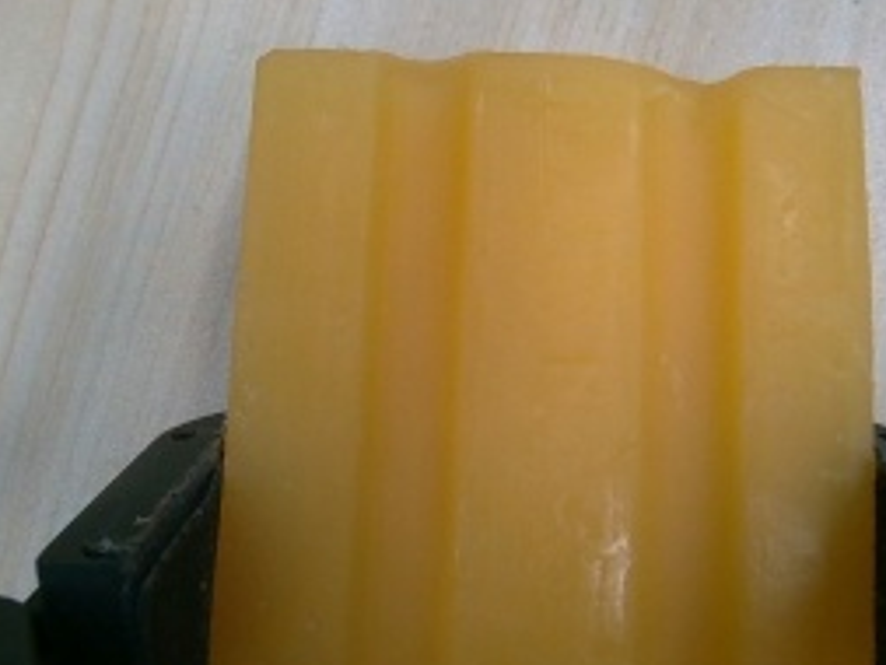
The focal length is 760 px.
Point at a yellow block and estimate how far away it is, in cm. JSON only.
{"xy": [544, 617], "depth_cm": 7.4}
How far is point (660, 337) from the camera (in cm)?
7.7
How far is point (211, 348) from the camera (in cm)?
11.7
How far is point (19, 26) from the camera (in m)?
0.124
